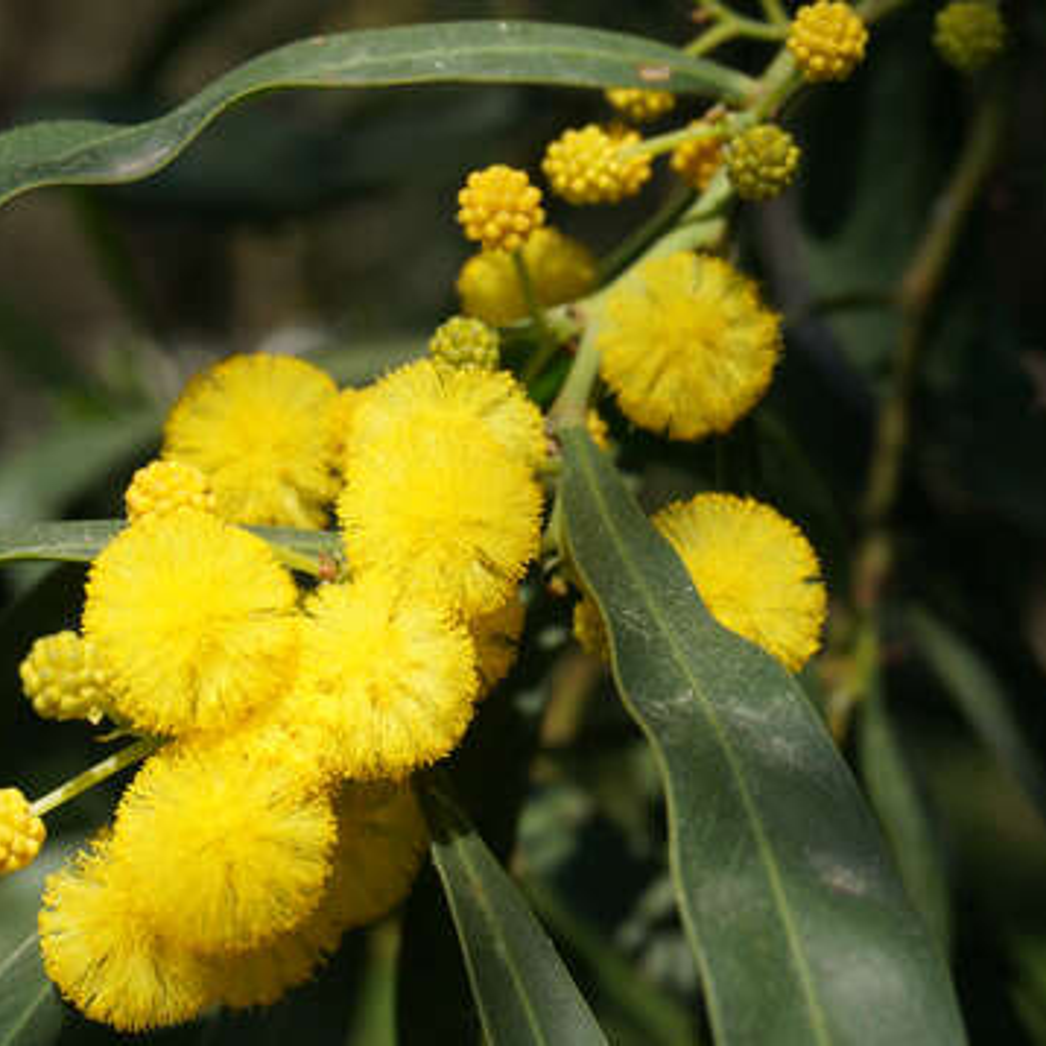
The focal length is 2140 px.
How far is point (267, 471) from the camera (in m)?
0.152
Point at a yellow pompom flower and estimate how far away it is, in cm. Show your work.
Pixel: (191, 623)
Edge pixels: (153, 518), (229, 723)
Span in pixels = √((229 − 153)² + (723 − 518)²) = 219 px
Physical span ≈ 1.4 cm
Depth = focal length × physical span / span in pixels = 2140 × 1.4 / 219 = 13.7 cm
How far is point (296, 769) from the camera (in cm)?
13.5
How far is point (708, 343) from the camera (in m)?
0.152
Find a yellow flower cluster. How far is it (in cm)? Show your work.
Pixel: (290, 691)
Edge pixels: (127, 1029), (454, 369)
Span in pixels = √((454 − 127)² + (1029 − 369)²) = 737 px
Physical span ≈ 4.7 cm
Depth = focal length × physical span / span in pixels = 2140 × 4.7 / 737 = 13.6 cm
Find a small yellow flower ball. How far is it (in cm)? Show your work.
Pixel: (688, 346)
Edge pixels: (664, 258), (708, 433)
Span in pixels = √((708 − 664)² + (433 − 258)²) = 180 px
Physical span ≈ 1.3 cm
Depth = focal length × physical span / span in pixels = 2140 × 1.3 / 180 = 15.5 cm
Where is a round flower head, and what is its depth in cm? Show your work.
Pixel: (223, 845)
Edge pixels: (124, 796), (322, 895)
Span in pixels = √((322 − 124)² + (895 − 796)²) = 221 px
Physical span ≈ 1.4 cm
Depth = focal length × physical span / span in pixels = 2140 × 1.4 / 221 = 13.6 cm
